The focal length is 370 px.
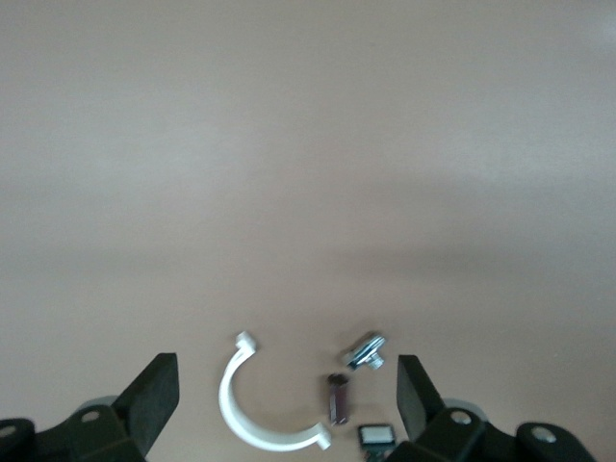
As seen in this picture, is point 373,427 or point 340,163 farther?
point 373,427

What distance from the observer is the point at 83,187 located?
47.4 centimetres

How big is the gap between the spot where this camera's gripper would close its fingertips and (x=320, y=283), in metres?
0.335

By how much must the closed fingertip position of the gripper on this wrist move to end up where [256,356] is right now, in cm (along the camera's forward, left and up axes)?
(35.1, 6.5, -10.6)

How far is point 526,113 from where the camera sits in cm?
46.5

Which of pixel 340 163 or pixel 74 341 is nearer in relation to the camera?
pixel 340 163

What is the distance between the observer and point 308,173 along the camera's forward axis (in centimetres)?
47.5

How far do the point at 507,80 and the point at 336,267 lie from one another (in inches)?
12.47

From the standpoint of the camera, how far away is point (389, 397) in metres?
0.526

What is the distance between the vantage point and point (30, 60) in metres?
0.449

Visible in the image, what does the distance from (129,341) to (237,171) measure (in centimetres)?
27.7

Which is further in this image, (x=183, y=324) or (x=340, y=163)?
(x=183, y=324)

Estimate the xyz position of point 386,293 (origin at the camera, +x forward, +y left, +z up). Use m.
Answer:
(0.501, -0.101, -0.078)

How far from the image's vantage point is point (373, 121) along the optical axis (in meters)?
0.465

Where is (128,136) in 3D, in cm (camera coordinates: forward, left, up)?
(46.4, 22.9, 12.4)

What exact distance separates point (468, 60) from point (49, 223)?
570mm

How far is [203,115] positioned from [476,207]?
36.7 centimetres

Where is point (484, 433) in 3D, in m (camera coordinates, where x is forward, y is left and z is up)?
(0.099, -0.047, -0.053)

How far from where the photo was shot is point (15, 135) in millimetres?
463

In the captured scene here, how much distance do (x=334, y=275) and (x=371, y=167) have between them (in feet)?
0.486

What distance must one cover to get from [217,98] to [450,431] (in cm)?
44.9

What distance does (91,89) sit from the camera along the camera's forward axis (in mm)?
455

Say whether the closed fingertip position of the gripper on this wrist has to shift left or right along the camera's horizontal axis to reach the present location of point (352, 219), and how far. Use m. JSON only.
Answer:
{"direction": "right", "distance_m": 0.064}

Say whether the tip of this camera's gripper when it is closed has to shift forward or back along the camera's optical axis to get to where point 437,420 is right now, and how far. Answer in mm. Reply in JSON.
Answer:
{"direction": "back", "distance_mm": 59}

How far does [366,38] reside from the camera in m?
0.449
